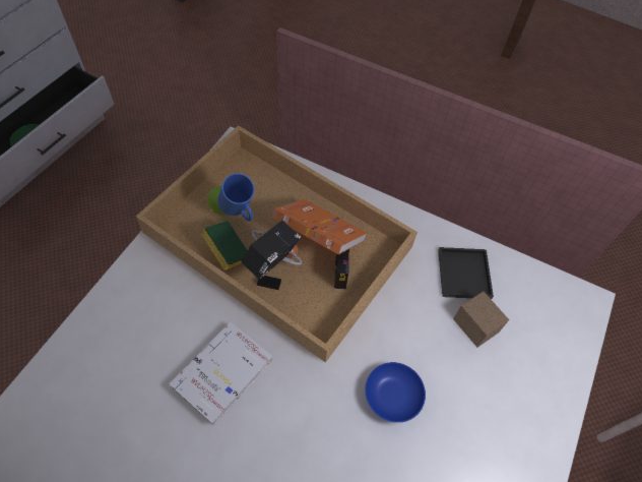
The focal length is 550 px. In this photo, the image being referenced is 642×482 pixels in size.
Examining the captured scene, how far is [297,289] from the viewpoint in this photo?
1.383 metres

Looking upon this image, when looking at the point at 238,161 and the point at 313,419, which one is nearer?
the point at 313,419

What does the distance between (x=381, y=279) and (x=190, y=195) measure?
589 mm

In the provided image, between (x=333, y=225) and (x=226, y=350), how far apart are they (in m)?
0.404

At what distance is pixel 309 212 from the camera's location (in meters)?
1.414

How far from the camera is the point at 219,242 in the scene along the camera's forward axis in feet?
4.485

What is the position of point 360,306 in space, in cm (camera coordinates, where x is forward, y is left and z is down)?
(128.6, -9.2, 15.4)

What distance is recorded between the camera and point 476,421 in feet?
4.033

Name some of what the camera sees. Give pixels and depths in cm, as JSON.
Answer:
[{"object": "tray", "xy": [464, 273], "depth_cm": 142.9}, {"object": "mug", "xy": [237, 192], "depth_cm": 144.4}, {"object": "box", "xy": [270, 249], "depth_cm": 126.5}]

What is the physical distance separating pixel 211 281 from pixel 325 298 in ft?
0.955

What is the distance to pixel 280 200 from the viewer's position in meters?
1.527

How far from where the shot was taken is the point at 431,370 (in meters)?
1.288

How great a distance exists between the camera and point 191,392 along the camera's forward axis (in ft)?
3.980

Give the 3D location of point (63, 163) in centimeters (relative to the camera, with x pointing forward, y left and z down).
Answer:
(242.0, 113.8, -34.4)

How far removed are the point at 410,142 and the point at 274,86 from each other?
1.159 metres

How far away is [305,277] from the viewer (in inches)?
55.22

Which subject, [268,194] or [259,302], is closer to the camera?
[259,302]

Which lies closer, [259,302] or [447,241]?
[259,302]
